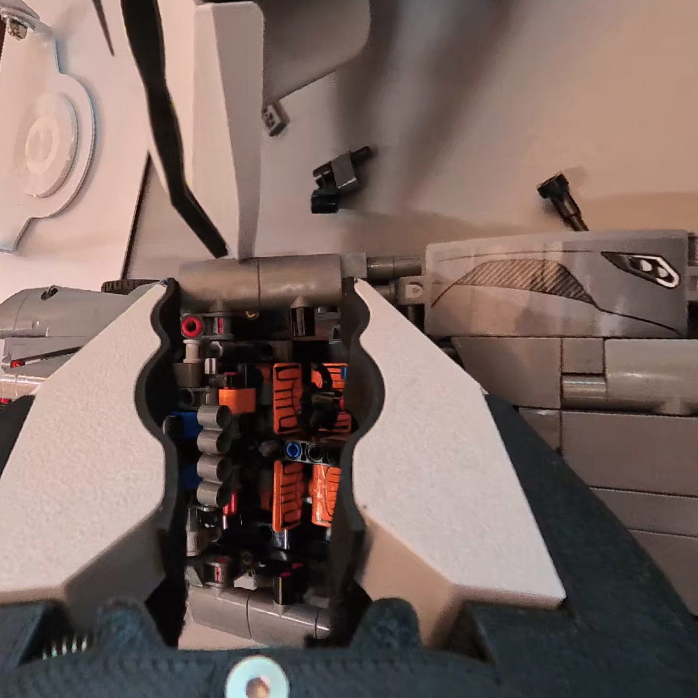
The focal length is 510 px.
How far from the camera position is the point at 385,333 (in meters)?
0.11

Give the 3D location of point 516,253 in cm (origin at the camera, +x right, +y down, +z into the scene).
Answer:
(3.9, -2.4, 13.3)

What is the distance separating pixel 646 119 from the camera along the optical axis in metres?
0.17

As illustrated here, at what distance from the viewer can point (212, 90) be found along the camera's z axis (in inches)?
4.39

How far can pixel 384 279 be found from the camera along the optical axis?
0.16m

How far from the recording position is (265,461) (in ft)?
0.51

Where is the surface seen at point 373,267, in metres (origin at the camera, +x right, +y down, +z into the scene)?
(0.005, -0.025, 0.155)

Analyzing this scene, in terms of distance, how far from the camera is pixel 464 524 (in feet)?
0.24

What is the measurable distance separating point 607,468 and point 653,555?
2.0 cm

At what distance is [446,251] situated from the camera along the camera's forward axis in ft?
0.46

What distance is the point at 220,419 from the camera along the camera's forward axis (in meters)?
0.15

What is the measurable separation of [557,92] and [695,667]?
16.4 centimetres

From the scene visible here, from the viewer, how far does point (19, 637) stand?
0.05 meters

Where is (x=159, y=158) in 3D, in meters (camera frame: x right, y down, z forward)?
(-0.056, -0.056, 0.139)
